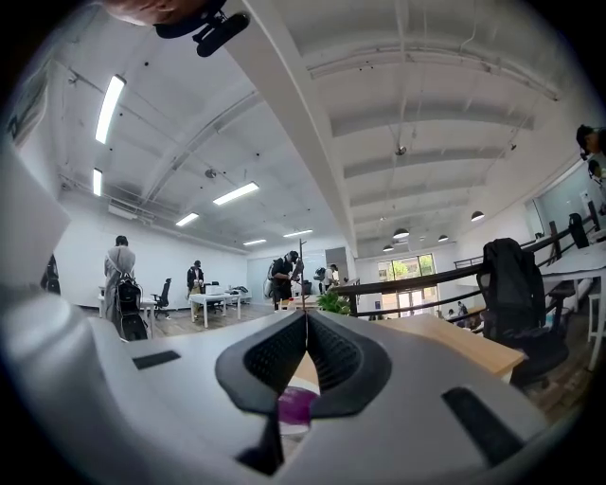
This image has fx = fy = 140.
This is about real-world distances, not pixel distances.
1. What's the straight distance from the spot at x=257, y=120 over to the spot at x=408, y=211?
About 19.4 feet.
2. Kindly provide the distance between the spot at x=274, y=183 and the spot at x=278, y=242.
About 11.4 feet.
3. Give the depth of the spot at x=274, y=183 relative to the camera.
About 12.2 feet.
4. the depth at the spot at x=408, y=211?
About 16.5 feet.
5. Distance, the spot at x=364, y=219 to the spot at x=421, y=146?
About 11.6 feet.
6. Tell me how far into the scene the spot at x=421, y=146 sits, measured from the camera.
About 8.1 feet.
